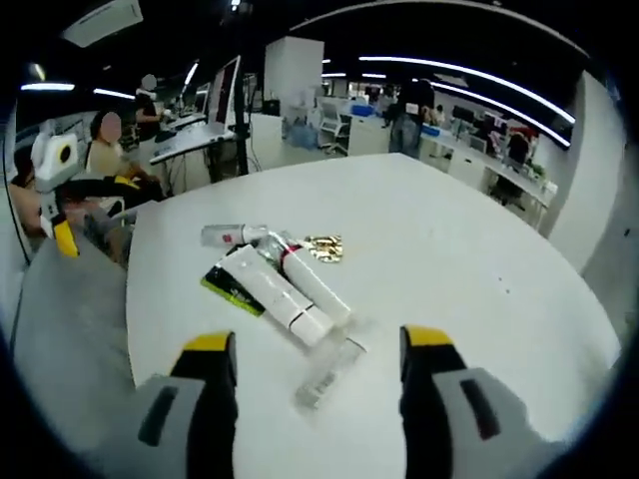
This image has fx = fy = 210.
> distance camera the spot at pixel (294, 105)
3.788 m.
> depth from camera for the spot at pixel (385, 277)
0.311 m.
> How far into the scene is the spot at pixel (388, 274), counting from the camera?
0.317 m.
> The spot at pixel (294, 394) further away than the spot at pixel (318, 244)?
No.
> Give me the depth of the spot at pixel (164, 299).
0.241 m.
> I'd like the distance from the camera to the spot at pixel (167, 317).
0.220 m.
> If you measured straight from the spot at pixel (294, 394) to the spot at pixel (167, 317) with a ruler, what would you get?
0.198 m.
